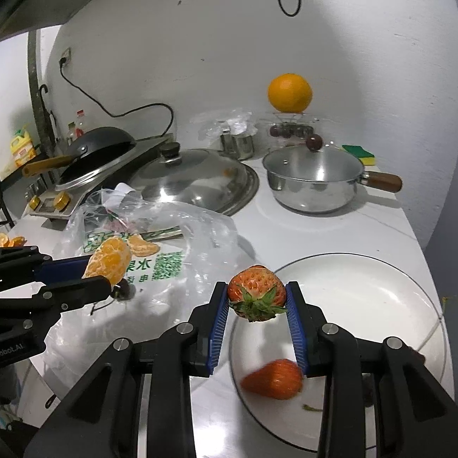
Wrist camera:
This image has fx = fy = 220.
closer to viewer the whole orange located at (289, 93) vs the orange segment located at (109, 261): the orange segment
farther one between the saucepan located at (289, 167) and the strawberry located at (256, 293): the saucepan
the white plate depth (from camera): 197 millimeters
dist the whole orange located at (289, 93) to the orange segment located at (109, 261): 413 millimeters
